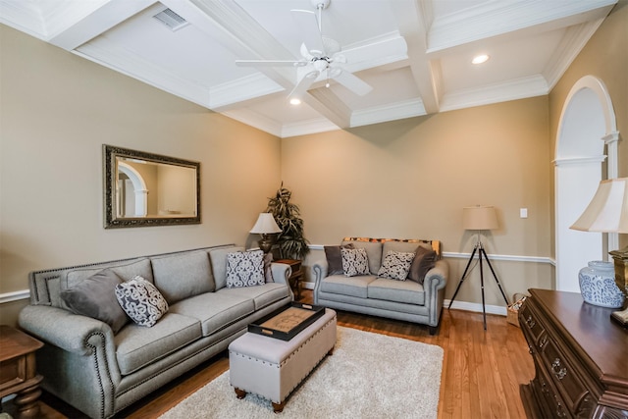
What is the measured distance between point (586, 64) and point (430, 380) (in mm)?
2988

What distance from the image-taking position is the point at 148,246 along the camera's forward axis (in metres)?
3.07

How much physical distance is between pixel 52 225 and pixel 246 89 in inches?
93.5

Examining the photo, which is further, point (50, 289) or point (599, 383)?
point (50, 289)

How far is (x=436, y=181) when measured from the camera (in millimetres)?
4062

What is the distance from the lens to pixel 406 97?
394cm

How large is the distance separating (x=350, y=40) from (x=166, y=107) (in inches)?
86.7

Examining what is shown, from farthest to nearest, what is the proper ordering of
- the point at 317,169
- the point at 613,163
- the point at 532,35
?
the point at 317,169, the point at 532,35, the point at 613,163

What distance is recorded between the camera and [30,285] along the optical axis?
2189 mm

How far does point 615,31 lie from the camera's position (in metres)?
1.92

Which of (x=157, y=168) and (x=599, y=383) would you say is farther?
(x=157, y=168)

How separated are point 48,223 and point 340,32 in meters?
3.00

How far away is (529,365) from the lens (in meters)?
2.47

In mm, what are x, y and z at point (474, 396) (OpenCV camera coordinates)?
(1208, 1411, 2086)

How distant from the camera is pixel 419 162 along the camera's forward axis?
416cm

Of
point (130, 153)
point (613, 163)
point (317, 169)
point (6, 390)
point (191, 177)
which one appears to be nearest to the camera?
point (6, 390)

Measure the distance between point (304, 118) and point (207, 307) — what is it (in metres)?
3.40

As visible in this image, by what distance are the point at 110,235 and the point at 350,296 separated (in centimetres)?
276

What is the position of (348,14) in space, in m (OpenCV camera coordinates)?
(0.28, -1.58, 2.24)

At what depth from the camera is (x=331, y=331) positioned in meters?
2.58

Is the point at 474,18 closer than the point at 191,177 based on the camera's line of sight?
Yes

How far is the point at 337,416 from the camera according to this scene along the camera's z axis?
6.19 ft

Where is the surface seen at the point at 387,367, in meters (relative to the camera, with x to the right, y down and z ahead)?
(0.65, 1.40, 2.46)
